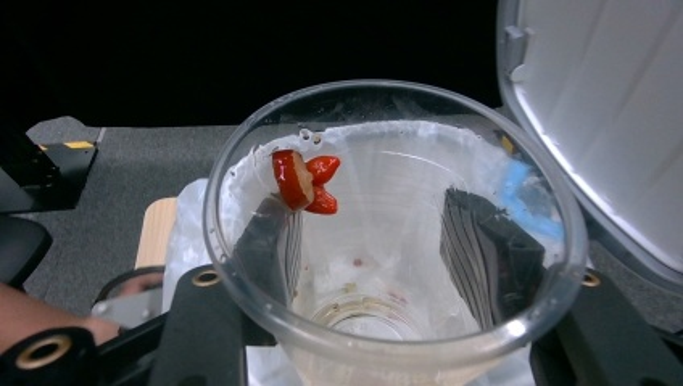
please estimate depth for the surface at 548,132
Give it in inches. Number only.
9
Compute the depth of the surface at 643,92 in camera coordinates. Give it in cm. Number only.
16
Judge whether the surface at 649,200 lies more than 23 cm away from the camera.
no
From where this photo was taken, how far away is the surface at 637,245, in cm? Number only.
17
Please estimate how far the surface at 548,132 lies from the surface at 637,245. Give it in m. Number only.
0.08
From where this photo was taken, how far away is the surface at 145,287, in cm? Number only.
27
